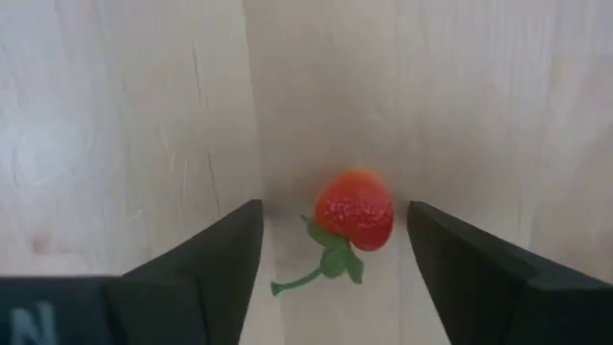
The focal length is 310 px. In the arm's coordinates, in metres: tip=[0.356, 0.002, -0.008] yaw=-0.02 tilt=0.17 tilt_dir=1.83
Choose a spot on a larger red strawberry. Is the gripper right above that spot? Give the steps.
Larger red strawberry: pixel (351, 220)
Going straight down, the gripper lands at: (336, 225)
Gap right in the image ≈ 0.004 m
Gap up in the image ≈ 0.006 m
Image right, in the arm's axes = (cos(yaw), sin(yaw)) = (cos(-0.02), sin(-0.02)) = (1.000, -0.020)
Image up, in the arm's axes = (-sin(yaw), cos(yaw)) = (0.020, 1.000)
Move = gap right × image right + gap up × image up = 0.004 × (1.000, -0.020) + 0.006 × (0.020, 1.000) = (0.004, 0.006) m
Goal = tip + move = (0.356, 0.002) + (0.004, 0.006) = (0.360, 0.008) m
Distance to move = √(0.004² + 0.006²) = 0.007 m
Lined up (within 0.02 m)? 0.007 < 0.02, so yes
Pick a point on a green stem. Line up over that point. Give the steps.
Green stem: pixel (278, 287)
Going straight down, the gripper lands at: (336, 225)
Gap right in the image ≈ -0.021 m
Gap up in the image ≈ -0.027 m
Image right, in the arm's axes = (cos(yaw), sin(yaw)) = (cos(-0.02), sin(-0.02)) = (1.000, -0.020)
Image up, in the arm's axes = (-sin(yaw), cos(yaw)) = (0.020, 1.000)
Move = gap right × image right + gap up × image up = -0.021 × (1.000, -0.020) + (-0.027) × (0.020, 1.000) = (-0.022, -0.027) m
Goal = tip + move = (0.356, 0.002) + (-0.022, -0.027) = (0.334, -0.025) m
Distance to move = √((-0.022)² + (-0.027)²) = 0.035 m
Lined up already (within 0.02 m)? 0.035 ≥ 0.02, so no
